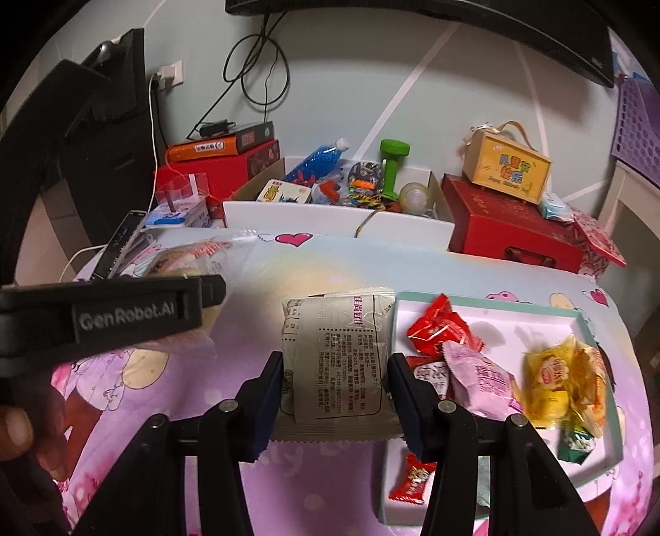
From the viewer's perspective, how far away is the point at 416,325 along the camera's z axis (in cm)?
22.2

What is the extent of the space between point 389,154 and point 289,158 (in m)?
0.283

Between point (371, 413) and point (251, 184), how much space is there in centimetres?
53.7

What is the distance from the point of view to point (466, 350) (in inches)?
7.12

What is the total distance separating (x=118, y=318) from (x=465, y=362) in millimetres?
205

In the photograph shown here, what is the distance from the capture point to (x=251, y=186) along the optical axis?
51.1 cm

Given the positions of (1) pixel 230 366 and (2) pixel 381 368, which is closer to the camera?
(2) pixel 381 368

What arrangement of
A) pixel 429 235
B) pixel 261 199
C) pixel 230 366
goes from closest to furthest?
pixel 230 366 → pixel 429 235 → pixel 261 199

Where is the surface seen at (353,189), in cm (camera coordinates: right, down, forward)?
(4.5, -23.6, 56.0)

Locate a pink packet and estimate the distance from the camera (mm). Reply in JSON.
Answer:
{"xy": [482, 381], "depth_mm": 154}

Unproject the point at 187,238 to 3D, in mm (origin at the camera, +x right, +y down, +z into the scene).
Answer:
(-269, -97, 402)

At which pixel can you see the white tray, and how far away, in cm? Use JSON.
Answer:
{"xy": [486, 310], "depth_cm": 26.8}

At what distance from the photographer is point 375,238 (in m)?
0.408

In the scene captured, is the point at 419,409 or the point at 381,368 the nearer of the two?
the point at 419,409

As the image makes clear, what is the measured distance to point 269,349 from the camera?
0.817 ft

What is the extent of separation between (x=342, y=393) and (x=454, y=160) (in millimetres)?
663

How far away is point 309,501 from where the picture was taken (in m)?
0.145

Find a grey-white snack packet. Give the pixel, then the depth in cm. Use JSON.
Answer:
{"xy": [337, 358], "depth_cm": 11.2}

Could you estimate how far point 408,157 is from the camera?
1.892 feet

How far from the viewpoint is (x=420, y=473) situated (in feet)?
0.480
